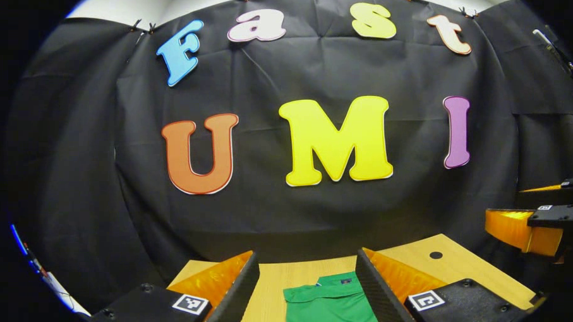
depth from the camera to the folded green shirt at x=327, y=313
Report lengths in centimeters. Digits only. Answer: 35.9
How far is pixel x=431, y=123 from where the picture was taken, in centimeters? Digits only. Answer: 56.0
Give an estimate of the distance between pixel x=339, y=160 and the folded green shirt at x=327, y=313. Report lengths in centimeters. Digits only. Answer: 50.2
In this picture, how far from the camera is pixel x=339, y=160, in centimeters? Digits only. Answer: 59.8
